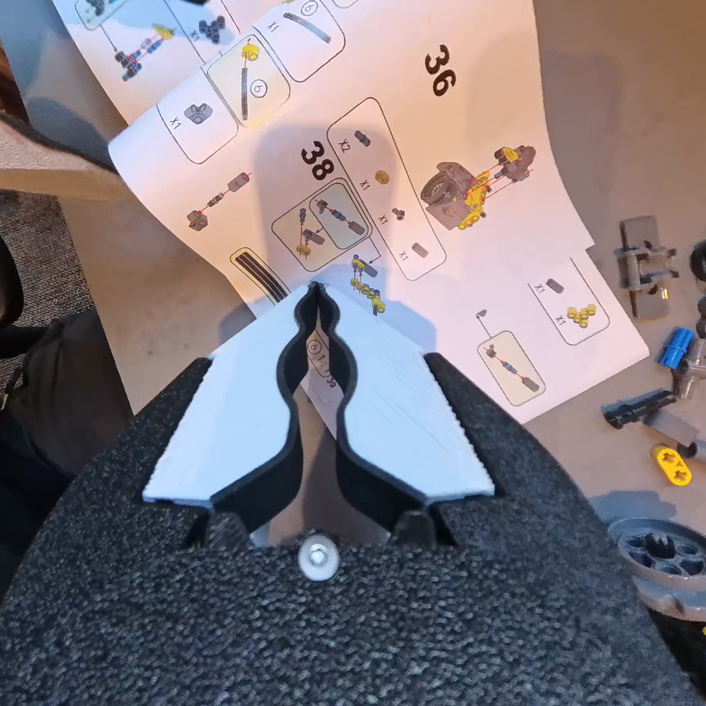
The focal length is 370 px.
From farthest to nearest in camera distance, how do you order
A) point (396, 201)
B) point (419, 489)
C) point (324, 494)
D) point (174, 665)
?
1. point (324, 494)
2. point (396, 201)
3. point (419, 489)
4. point (174, 665)

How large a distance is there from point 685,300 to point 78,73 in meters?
0.273

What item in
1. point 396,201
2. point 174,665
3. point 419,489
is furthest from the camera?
point 396,201

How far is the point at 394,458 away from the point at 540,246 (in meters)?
0.119

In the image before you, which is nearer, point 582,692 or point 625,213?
point 582,692

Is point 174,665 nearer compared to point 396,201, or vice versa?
point 174,665

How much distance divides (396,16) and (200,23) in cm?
8.2

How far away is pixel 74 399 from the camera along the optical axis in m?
0.276

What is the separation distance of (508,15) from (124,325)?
0.610 ft

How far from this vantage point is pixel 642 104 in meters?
0.142

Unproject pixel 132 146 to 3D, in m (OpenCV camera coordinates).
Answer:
(-0.070, -0.065, 0.104)

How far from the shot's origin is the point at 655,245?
0.148 meters

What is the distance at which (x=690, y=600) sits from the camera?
12.8 centimetres

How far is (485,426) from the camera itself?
0.081 meters

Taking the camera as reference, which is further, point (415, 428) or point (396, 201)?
point (396, 201)

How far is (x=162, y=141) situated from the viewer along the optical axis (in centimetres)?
10.3

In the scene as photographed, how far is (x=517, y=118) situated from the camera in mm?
133

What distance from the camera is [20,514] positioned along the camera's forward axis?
244mm

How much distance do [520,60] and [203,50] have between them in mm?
116

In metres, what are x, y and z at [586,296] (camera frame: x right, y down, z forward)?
(0.091, -0.023, 0.152)

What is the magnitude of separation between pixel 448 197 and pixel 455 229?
0.013m

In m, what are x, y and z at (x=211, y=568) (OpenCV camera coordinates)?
(-0.020, 0.029, 0.051)

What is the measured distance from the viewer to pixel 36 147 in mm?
89
